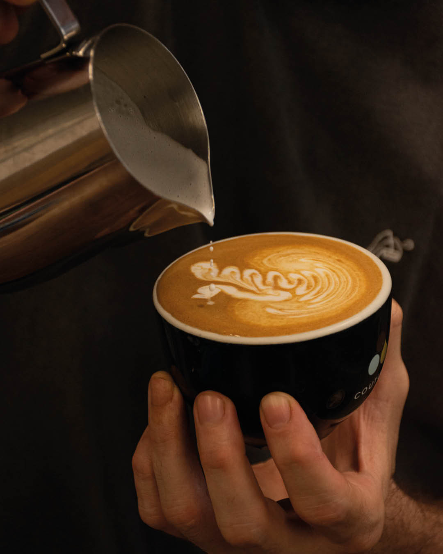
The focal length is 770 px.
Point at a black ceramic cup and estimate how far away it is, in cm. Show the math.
Position in the image: (286, 363)
Edge pixels: (170, 372), (384, 355)
Apparent size = √((384 - 170)² + (372 - 355)²) = 215 px
True size ≈ 9.0 cm
Distance = focal length · true size / apparent size = 770 · 9.0 / 215 = 32.2 cm
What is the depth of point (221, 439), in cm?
33.4
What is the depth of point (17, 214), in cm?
29.1
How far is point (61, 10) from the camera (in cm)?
29.7
